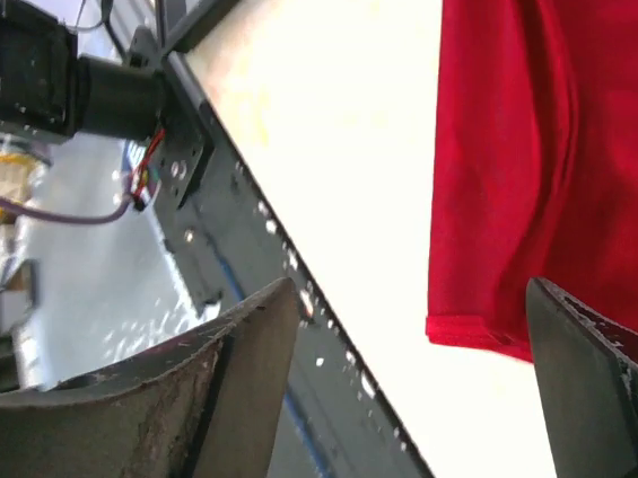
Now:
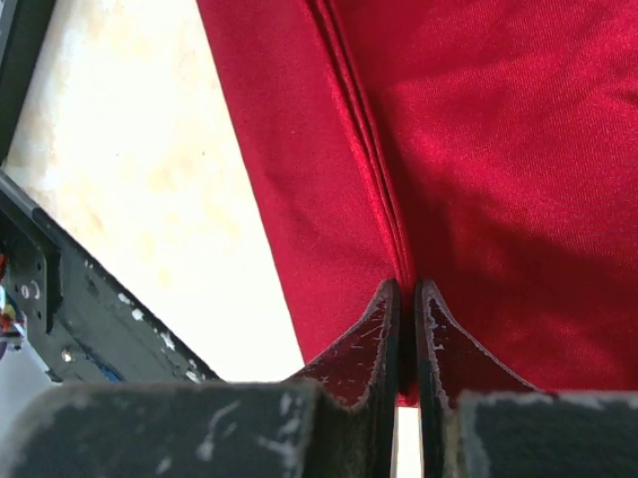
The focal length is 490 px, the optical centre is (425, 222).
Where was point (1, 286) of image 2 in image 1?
[152, 155]
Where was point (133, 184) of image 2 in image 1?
[314, 116]
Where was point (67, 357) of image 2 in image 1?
[189, 237]
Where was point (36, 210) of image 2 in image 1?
[204, 104]
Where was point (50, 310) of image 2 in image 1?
[187, 191]
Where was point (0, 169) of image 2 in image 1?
[184, 56]
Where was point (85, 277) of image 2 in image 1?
[231, 176]
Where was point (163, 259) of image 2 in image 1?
[317, 189]
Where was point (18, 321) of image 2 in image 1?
[148, 188]
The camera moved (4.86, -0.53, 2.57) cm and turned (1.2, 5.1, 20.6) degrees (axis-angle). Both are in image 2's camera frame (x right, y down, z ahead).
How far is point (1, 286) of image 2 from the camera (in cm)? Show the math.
In image 1: (152, 155)
Lens distortion: too large to triangulate
Depth: about 38.5 cm
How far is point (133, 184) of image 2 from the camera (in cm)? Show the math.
In image 1: (314, 116)
Lens distortion: small
With the camera's turn undone = (314, 116) rotated by (-1.2, -5.1, -20.6) degrees = (239, 178)
Parallax in x = 239 - 133 = 106 px
Pixels from centre = 239 - 425 = -186 px
Depth = (focal length * move right - pixels from centre * move ahead) / parallax = (490 * 4.86 - (-186) * 2.57) / 106 = (2381.4 - (-478.02)) / 106 = 2859.42 / 106 = 27.0 cm
